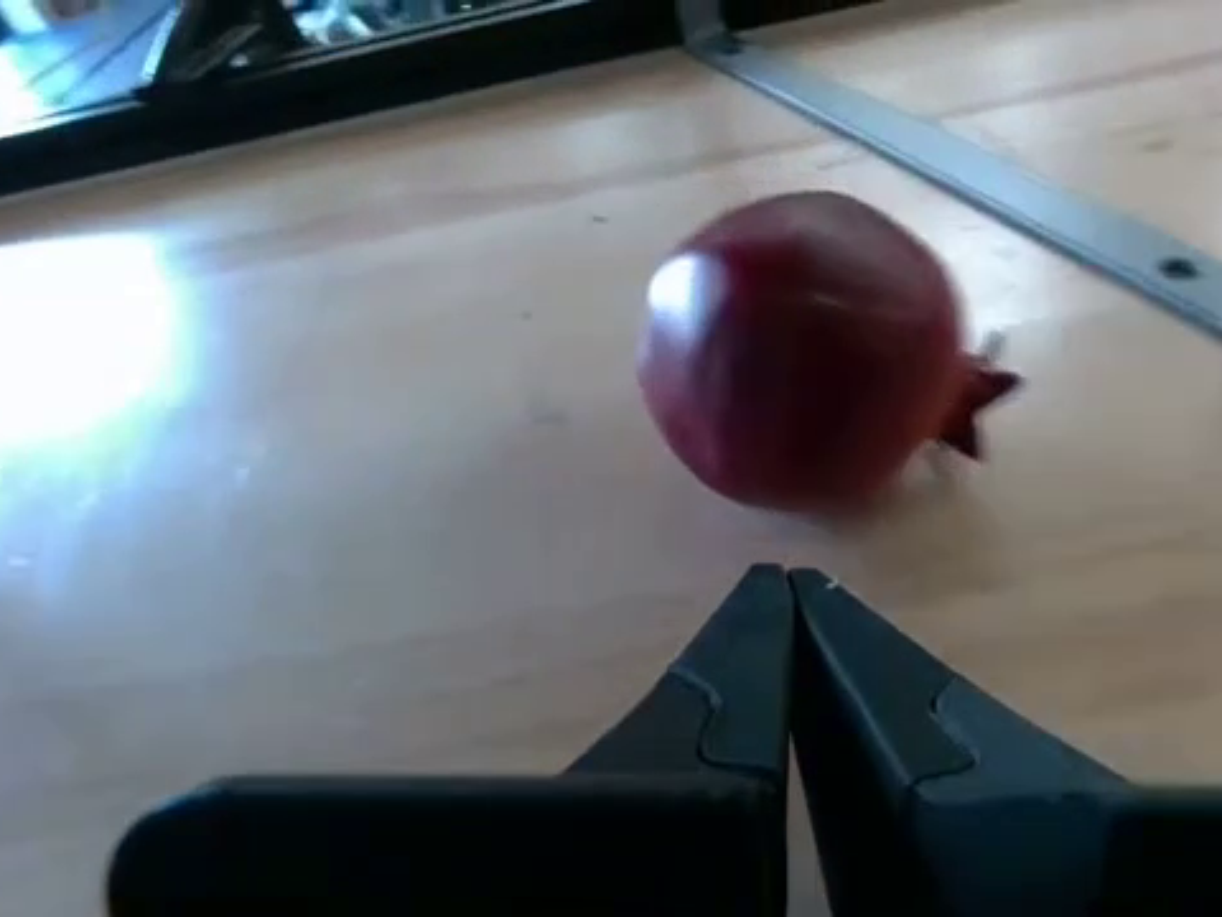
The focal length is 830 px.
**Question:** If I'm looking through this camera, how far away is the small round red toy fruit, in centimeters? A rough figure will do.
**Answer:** 11 cm

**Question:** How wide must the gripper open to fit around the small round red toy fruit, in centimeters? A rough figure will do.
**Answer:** 4 cm

